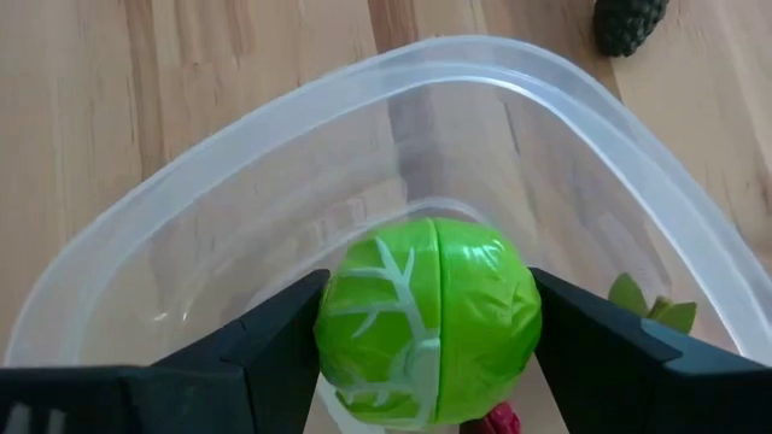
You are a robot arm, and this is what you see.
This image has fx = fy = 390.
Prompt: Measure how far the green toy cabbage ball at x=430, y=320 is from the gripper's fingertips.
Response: approximately 3.5 centimetres

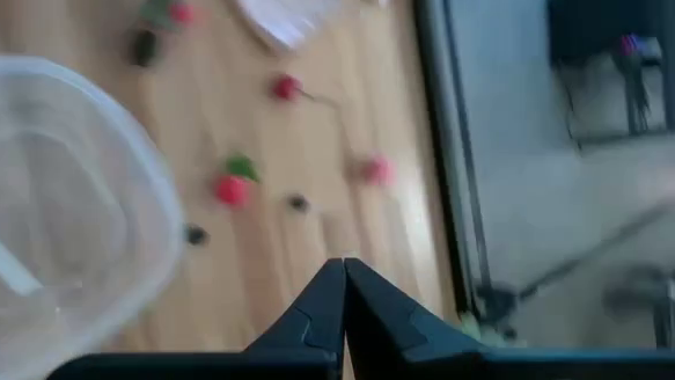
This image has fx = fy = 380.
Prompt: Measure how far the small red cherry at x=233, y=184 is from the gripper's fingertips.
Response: approximately 22.8 centimetres

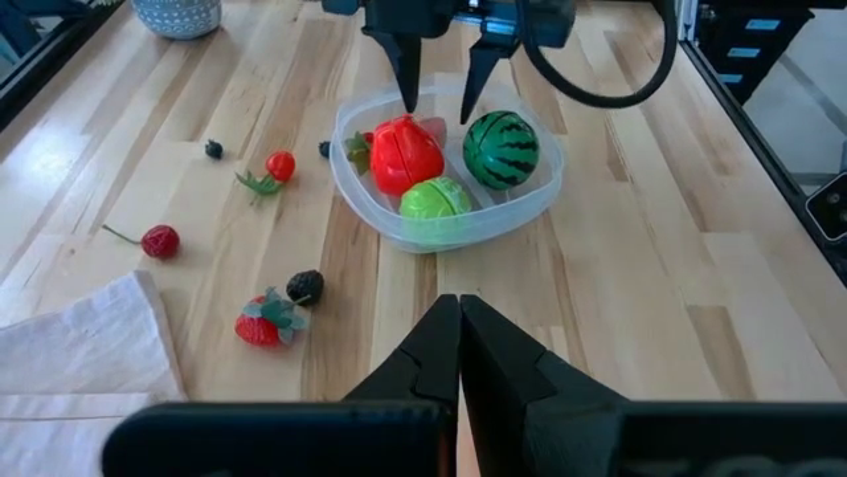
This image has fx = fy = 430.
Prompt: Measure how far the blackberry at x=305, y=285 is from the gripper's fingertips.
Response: approximately 20.7 centimetres

